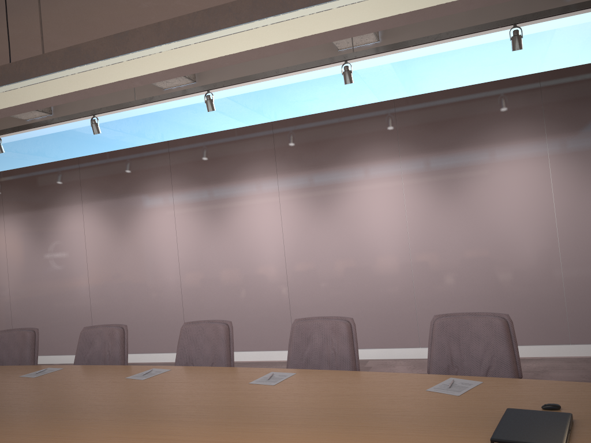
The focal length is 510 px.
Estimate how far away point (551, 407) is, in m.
1.992
